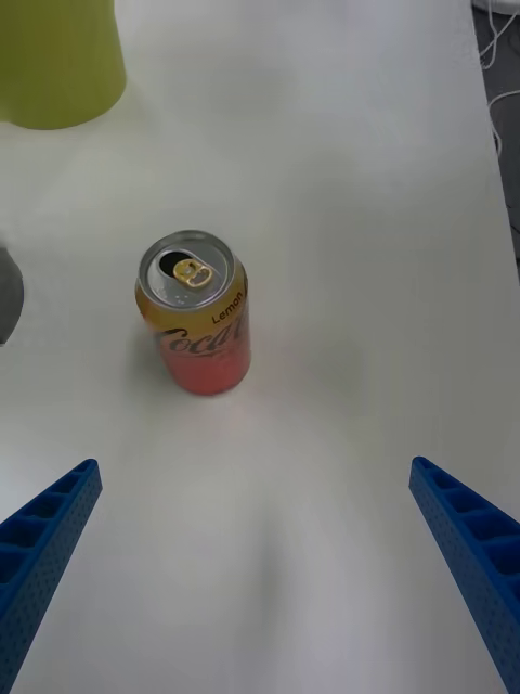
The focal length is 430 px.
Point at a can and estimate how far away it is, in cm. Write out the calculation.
Location: (196, 315)
Endpoints: (142, 315), (248, 310)
Size in pixels = √((248 - 142)² + (315 - 310)²) = 106 px
Real size ≈ 6.1 cm
Distance = focal length × real size / size in pixels = 430 × 6.1 / 106 = 24.7 cm
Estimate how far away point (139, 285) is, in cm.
23.3
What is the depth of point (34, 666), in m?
0.255
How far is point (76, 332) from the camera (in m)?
0.357
